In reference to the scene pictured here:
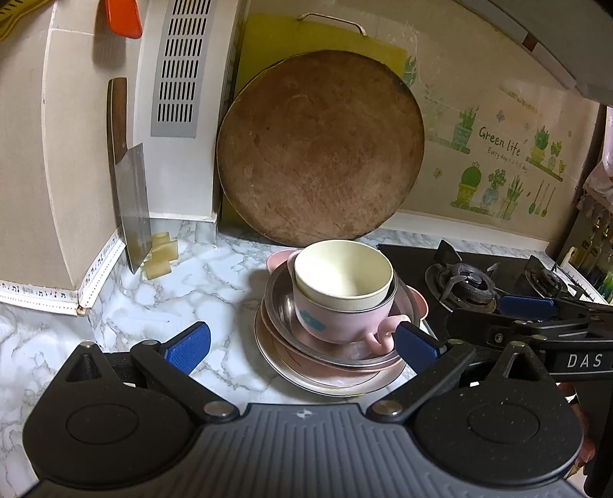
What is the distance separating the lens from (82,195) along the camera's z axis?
26.1cm

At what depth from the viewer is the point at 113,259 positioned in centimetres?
35.2

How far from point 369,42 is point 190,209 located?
18.93 inches

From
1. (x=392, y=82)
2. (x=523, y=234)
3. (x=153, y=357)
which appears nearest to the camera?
(x=153, y=357)

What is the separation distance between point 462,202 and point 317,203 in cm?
49.6

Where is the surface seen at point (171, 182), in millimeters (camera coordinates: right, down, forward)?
(-229, -125, 454)

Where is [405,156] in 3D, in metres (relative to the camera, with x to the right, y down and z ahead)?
(0.195, -0.188, 0.501)

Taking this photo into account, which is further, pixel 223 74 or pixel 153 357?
pixel 223 74

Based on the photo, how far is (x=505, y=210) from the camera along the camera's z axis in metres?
0.786

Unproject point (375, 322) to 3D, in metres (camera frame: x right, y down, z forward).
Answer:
(0.078, 0.073, 0.297)

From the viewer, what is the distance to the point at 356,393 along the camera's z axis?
0.291 metres

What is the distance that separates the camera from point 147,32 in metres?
0.298

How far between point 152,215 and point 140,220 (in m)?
0.050

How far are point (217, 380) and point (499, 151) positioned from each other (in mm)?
893

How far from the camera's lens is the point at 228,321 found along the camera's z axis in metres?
0.382

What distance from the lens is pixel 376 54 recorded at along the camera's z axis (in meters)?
0.462

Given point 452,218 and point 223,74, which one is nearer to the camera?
point 223,74

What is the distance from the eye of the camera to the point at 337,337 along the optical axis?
11.91 inches

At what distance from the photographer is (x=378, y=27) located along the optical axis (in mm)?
460

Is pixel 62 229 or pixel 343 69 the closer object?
pixel 62 229

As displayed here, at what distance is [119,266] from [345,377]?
35.9 cm

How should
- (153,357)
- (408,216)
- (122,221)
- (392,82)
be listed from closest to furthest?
1. (153,357)
2. (122,221)
3. (392,82)
4. (408,216)

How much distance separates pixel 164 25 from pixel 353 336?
1.708 feet
